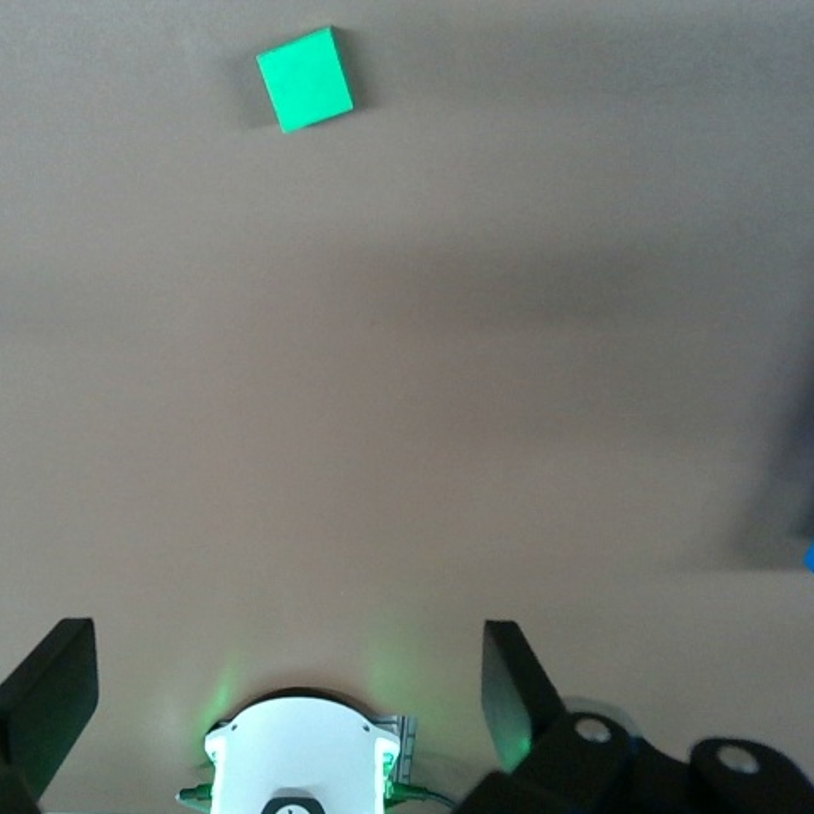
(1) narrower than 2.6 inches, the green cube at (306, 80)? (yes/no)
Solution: Yes
